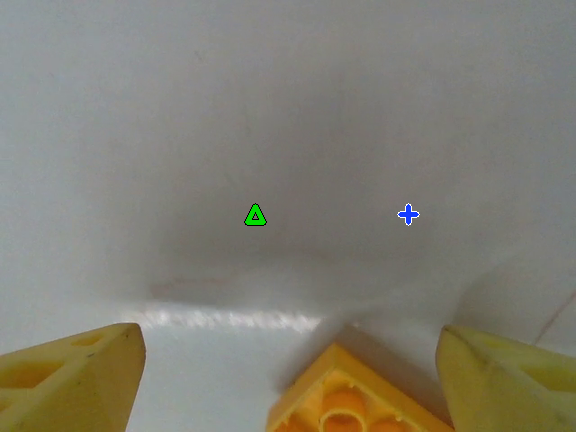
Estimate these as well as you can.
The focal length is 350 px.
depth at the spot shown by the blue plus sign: 9.0 cm
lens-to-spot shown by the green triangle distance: 9.5 cm
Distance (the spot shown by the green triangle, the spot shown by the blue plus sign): 4.0 cm
